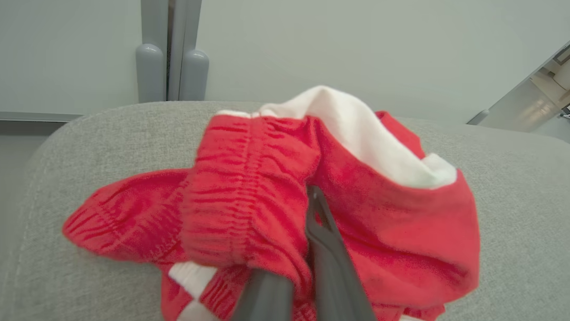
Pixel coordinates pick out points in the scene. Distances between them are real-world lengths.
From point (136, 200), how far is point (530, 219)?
0.36 meters

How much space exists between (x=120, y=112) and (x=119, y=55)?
11.09 inches

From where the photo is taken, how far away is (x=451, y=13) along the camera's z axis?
52.3 centimetres

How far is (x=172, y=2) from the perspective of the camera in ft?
1.27

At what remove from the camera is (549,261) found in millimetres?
226

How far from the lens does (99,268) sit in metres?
0.12

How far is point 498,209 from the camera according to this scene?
24.9 centimetres

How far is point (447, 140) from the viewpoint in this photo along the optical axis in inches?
12.26

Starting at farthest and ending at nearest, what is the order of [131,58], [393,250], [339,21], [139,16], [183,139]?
[339,21], [131,58], [139,16], [183,139], [393,250]

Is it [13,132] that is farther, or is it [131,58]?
[13,132]

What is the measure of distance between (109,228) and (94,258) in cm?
2.4

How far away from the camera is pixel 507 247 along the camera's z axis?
0.708 feet

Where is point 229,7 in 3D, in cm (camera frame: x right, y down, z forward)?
(-8.5, -23.6, 40.7)

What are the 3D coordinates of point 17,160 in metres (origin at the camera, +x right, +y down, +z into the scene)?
(-0.483, -0.001, 0.461)

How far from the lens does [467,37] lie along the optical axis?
0.59 m

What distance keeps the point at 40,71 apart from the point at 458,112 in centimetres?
106.0

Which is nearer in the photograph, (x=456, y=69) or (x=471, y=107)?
(x=456, y=69)

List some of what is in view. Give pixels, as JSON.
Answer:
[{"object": "red-and-white garment", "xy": [378, 229]}]
